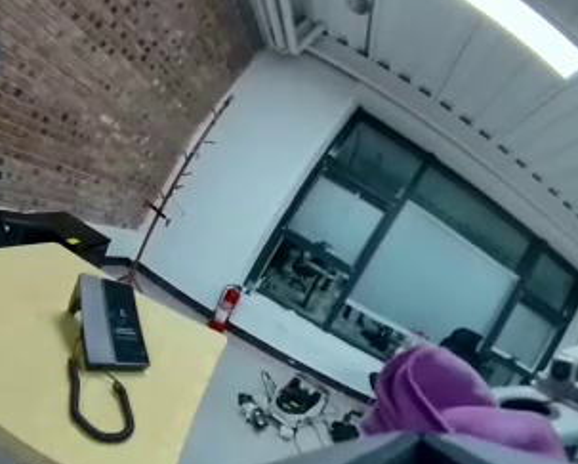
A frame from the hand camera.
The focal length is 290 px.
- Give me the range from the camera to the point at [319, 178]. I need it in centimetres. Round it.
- Estimated at 294 centimetres.
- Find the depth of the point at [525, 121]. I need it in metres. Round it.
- 1.74 metres or so.
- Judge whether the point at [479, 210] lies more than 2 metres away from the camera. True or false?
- true
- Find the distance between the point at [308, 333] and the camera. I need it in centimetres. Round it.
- The point at [308, 333] sits about 267 centimetres away.
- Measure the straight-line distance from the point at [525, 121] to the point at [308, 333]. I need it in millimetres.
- Around 2669 millimetres.
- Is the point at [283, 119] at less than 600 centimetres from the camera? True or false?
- true
